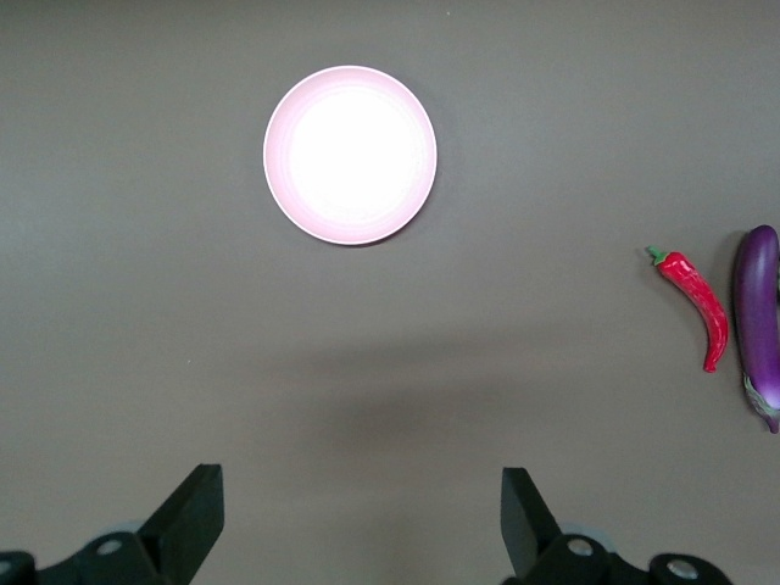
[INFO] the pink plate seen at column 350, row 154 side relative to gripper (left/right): left
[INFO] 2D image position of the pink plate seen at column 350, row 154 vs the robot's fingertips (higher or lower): higher
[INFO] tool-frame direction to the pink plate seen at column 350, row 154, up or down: up
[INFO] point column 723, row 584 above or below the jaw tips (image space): below
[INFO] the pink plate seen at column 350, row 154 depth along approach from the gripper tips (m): 0.401
